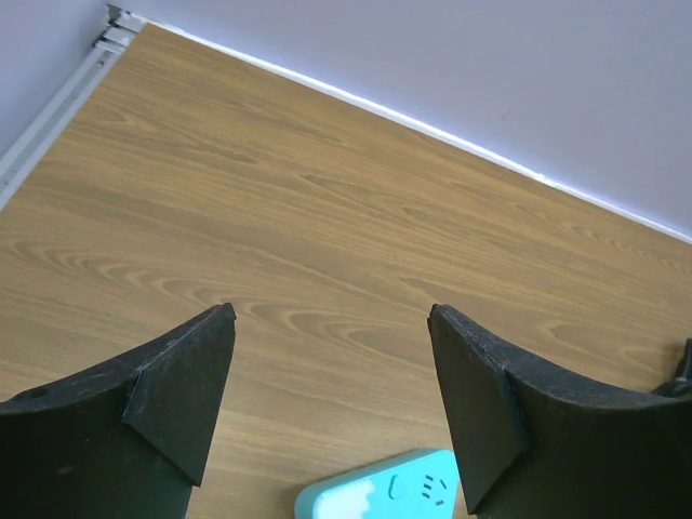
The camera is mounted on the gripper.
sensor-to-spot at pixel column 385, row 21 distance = 47.9cm
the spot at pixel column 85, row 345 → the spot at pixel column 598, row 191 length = 68.6cm
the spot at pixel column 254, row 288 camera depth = 39.0cm
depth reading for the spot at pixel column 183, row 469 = 10.5cm
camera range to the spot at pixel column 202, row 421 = 11.9cm
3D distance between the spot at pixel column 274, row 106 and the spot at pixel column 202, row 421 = 45.5cm
